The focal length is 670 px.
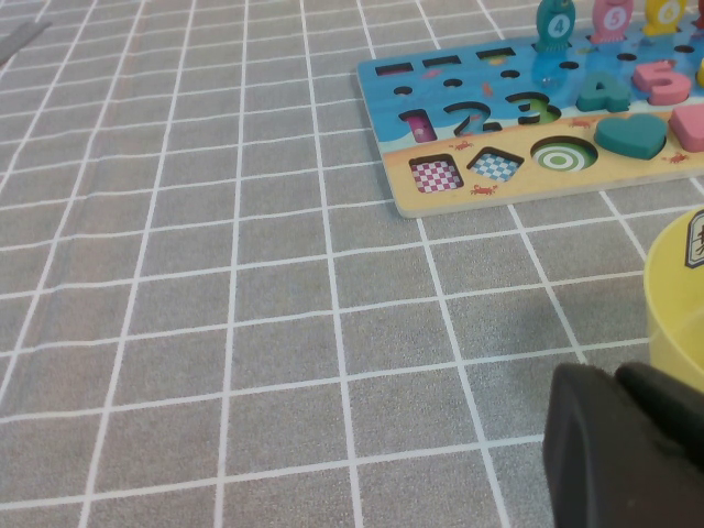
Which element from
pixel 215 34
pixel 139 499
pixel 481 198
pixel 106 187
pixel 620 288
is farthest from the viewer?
pixel 215 34

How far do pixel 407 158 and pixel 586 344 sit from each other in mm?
169

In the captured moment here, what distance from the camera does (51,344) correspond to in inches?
12.87

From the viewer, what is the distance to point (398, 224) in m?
0.37

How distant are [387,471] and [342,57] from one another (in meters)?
0.38

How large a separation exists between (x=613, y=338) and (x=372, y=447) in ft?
0.37

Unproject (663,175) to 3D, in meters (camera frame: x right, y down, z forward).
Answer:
(0.169, -0.052, 0.370)

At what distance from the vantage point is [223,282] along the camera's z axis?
348 millimetres

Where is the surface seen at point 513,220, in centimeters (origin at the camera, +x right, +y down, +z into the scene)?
(8.5, -2.7, 35.8)

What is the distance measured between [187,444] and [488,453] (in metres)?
0.12

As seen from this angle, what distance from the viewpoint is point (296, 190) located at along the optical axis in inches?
15.89

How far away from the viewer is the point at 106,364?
12.30 inches

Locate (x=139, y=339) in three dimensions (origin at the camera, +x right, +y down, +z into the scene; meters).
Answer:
(-0.103, 0.033, 0.322)

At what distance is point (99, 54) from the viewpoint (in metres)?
0.60

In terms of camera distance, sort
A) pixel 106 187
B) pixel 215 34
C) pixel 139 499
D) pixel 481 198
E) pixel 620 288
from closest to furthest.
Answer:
pixel 139 499, pixel 620 288, pixel 481 198, pixel 106 187, pixel 215 34

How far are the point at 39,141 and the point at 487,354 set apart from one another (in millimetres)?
373

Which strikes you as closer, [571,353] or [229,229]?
[571,353]

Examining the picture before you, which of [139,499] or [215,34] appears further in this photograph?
[215,34]

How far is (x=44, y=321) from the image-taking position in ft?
1.12

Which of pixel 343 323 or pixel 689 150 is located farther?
pixel 689 150

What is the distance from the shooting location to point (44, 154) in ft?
1.55

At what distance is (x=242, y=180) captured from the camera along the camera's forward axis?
0.42 m

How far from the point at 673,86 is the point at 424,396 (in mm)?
283
